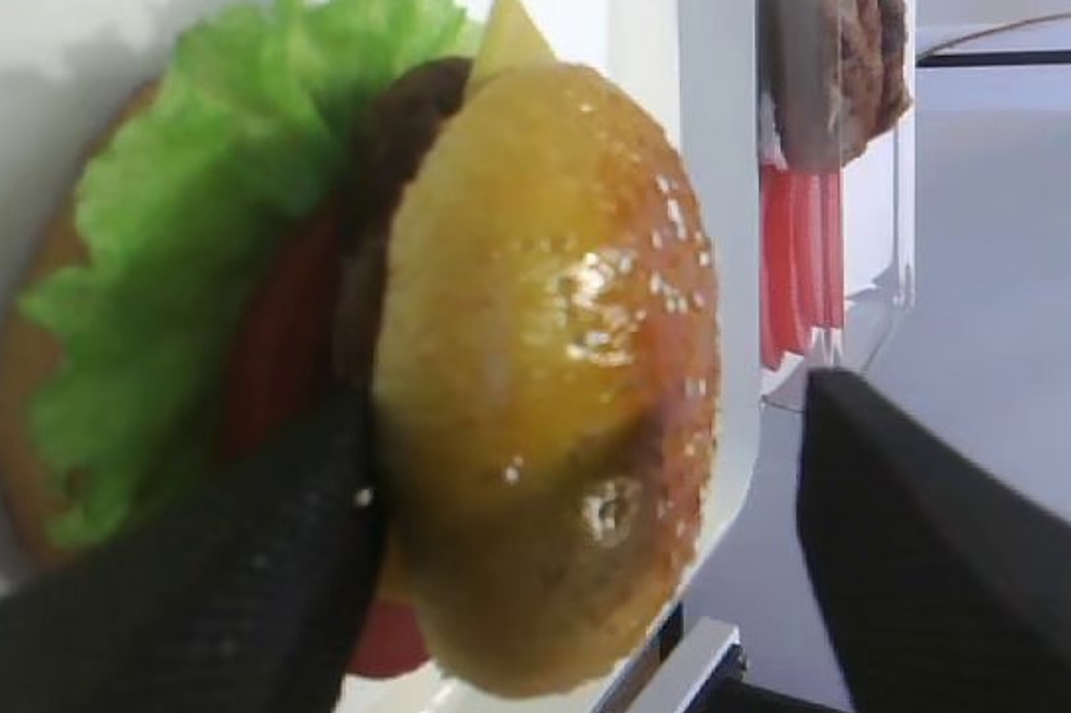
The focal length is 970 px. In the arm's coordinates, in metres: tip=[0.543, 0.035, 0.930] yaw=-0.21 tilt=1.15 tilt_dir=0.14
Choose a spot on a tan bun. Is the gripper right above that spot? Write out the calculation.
Tan bun: at (546, 384)
Where the gripper would land: (594, 478)
Offset right in the image ≈ -0.014 m
Offset up in the image ≈ 0.013 m
Image right, in the arm's axes = (cos(yaw), sin(yaw)) = (cos(-0.21), sin(-0.21)) = (0.978, -0.208)
Image up, in the arm's axes = (-sin(yaw), cos(yaw)) = (0.208, 0.978)
Move = offset right · image right + offset up · image up = -0.014 · (0.978, -0.208) + 0.013 · (0.208, 0.978) = (-0.011, 0.016) m
Target = tip + move = (0.543, 0.035) + (-0.011, 0.016) = (0.532, 0.051) m
Length of the move = √((-0.011)² + 0.016²) = 0.019 m
Lined up (within 0.02 m)? 0.019 < 0.02, so yes
